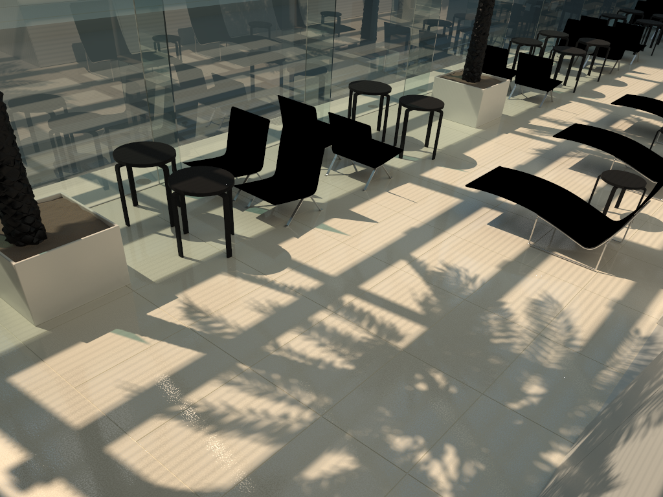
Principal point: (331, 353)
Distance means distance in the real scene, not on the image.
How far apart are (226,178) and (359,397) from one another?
287 centimetres

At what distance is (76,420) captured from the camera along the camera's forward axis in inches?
168

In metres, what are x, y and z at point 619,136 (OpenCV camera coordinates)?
(4.46, -3.36, 8.75)

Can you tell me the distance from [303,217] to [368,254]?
1.11 metres

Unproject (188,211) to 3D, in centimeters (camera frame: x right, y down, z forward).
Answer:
(-176, -175, 695)

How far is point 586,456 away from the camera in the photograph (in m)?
3.36

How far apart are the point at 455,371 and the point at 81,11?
5238mm

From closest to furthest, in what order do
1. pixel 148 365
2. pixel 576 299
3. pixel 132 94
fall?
pixel 148 365 < pixel 576 299 < pixel 132 94

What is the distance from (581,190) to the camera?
322 inches

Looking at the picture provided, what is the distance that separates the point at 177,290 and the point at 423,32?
7.43 metres

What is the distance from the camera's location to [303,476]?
3999 mm

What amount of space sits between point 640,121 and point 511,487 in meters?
9.94

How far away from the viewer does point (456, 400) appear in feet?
15.4

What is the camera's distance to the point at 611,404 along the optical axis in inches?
163

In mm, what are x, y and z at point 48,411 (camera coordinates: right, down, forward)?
(-2163, 442, 4321)

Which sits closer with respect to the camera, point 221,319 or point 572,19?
point 221,319

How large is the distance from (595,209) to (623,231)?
1.97 ft

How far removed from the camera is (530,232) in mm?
7081

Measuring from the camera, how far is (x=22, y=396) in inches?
174

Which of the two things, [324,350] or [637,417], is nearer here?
[637,417]

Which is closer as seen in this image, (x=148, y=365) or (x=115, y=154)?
(x=148, y=365)

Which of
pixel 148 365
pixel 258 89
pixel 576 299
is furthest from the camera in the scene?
pixel 258 89

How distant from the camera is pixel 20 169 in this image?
4638 millimetres
